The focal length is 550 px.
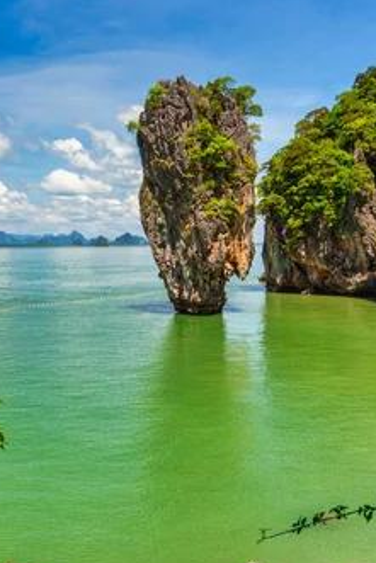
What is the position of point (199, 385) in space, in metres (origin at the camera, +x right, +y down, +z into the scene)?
(0.54, 4.93, 25.48)

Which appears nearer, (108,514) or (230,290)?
(108,514)

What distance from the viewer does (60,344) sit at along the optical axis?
34916mm

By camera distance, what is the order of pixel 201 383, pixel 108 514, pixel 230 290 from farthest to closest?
pixel 230 290, pixel 201 383, pixel 108 514

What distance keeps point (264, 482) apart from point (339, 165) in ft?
132

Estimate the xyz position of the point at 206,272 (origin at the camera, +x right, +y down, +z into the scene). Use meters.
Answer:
(1.36, -0.55, 41.86)

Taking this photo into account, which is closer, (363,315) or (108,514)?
(108,514)

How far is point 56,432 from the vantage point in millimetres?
18556

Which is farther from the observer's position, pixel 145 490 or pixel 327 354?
pixel 327 354

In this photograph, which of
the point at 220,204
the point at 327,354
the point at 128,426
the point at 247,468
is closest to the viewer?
the point at 247,468

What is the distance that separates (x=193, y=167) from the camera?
39.4m

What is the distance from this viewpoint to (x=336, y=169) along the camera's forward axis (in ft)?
165

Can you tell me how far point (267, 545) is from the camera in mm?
11649

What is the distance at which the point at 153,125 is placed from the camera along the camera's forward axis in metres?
40.6

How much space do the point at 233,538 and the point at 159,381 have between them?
14.2m

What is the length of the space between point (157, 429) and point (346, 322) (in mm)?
25656

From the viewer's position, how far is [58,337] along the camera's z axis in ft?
123

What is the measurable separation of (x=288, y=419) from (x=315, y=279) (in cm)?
3816

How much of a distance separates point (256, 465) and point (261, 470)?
42cm

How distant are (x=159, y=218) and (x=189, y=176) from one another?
5362 mm

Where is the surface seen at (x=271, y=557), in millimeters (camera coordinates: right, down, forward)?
(1766, 5841, 11205)

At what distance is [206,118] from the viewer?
40265 mm

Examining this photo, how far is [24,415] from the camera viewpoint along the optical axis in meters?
20.3
